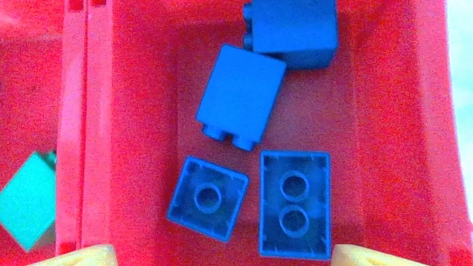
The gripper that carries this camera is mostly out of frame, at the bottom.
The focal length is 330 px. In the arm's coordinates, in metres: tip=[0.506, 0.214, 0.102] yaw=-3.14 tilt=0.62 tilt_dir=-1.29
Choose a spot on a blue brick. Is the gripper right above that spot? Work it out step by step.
Blue brick: pixel (237, 101)
Where the gripper would land: (253, 224)
Error right in the image ≈ -0.003 m
Error up in the image ≈ 0.059 m
Image right, in the arm's axes = (cos(yaw), sin(yaw)) = (cos(-3.14), sin(-3.14)) = (-1.000, -0.002)
Image up, in the arm's axes = (-sin(yaw), cos(yaw)) = (0.002, -1.000)
Move = error right · image right + error up · image up = -0.003 · (-1.000, -0.002) + 0.059 · (0.002, -1.000) = (0.003, -0.059) m
New position = tip + move = (0.506, 0.214) + (0.003, -0.059) = (0.509, 0.155) m
Distance to move = √(0.003² + (-0.059)²) = 0.059 m
Lined up (within 0.02 m)? 0.059 ≥ 0.02, so no
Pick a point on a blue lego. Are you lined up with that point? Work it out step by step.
Blue lego: pixel (295, 177)
Where the gripper would land: (253, 224)
Error right in the image ≈ 0.022 m
Error up in the image ≈ 0.024 m
Image right, in the arm's axes = (cos(yaw), sin(yaw)) = (cos(-3.14), sin(-3.14)) = (-1.000, -0.002)
Image up, in the arm's axes = (-sin(yaw), cos(yaw)) = (0.002, -1.000)
Move = error right · image right + error up · image up = 0.022 · (-1.000, -0.002) + 0.024 · (0.002, -1.000) = (-0.022, -0.024) m
New position = tip + move = (0.506, 0.214) + (-0.022, -0.024) = (0.484, 0.190) m
Distance to move = √((-0.022)² + (-0.024)²) = 0.033 m
Lined up (within 0.02 m)? 0.033 ≥ 0.02, so no
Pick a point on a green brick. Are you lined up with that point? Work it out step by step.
Green brick: pixel (23, 208)
Where the gripper would land: (253, 224)
Error right in the image ≈ -0.112 m
Error up in the image ≈ 0.009 m
Image right, in the arm's axes = (cos(yaw), sin(yaw)) = (cos(-3.14), sin(-3.14)) = (-1.000, -0.002)
Image up, in the arm's axes = (-sin(yaw), cos(yaw)) = (0.002, -1.000)
Move = error right · image right + error up · image up = -0.112 · (-1.000, -0.002) + 0.009 · (0.002, -1.000) = (0.112, -0.009) m
New position = tip + move = (0.506, 0.214) + (0.112, -0.009) = (0.618, 0.205) m
Distance to move = √(0.112² + (-0.009)²) = 0.112 m
Lined up (within 0.02 m)? 0.112 ≥ 0.02, so no
